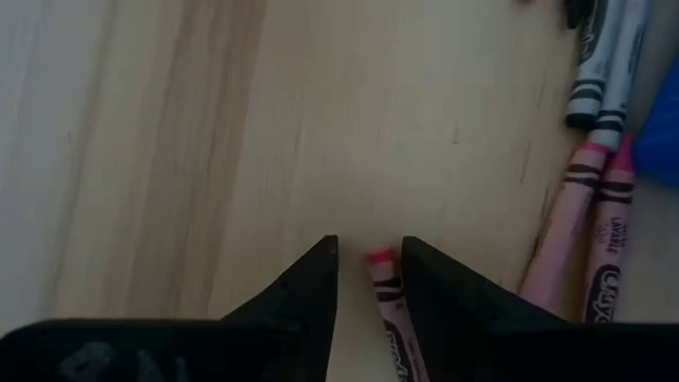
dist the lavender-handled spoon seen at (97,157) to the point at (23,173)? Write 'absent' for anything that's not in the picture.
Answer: absent
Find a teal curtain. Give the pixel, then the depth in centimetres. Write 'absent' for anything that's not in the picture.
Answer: absent
Along the viewing direction, how far away is the point at (87,197)?
Answer: That's 11.1 centimeters.
